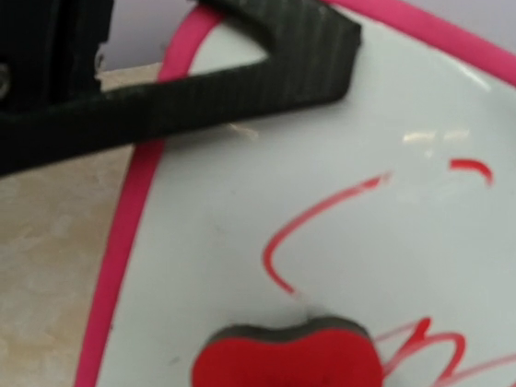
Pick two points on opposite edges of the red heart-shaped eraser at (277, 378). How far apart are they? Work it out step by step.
Real size ≈ 3.8 cm
Opposite edges: (191, 378), (384, 378)
Size in the image = 384 - 191 = 193 px
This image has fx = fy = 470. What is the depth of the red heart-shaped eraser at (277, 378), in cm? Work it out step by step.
Distance from the camera = focal length × real size / size in the image = 470 × 3.8 / 193 = 9.3 cm
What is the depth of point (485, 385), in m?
0.101
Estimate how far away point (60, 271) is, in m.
0.322
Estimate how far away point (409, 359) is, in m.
0.103
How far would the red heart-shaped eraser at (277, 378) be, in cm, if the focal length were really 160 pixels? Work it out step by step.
Distance from the camera = focal length × real size / size in the image = 160 × 3.8 / 193 = 3.2 cm
